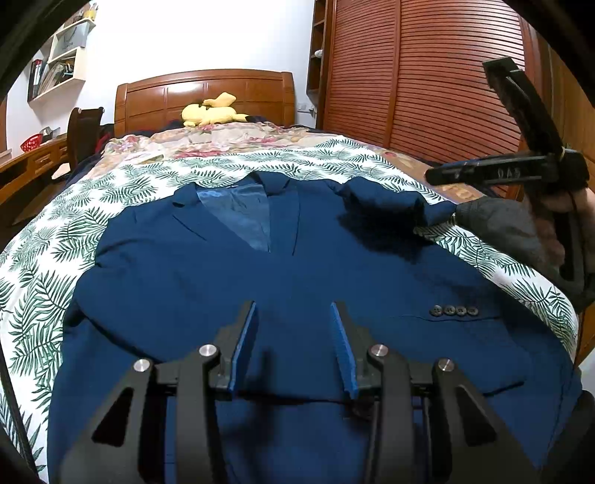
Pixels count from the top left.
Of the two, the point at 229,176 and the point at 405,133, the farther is the point at 405,133.
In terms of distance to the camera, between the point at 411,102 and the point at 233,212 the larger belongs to the point at 411,102.
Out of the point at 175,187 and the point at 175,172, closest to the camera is the point at 175,187.
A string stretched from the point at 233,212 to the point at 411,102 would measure 97.8 centimetres.
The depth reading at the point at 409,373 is 6.2 centimetres.
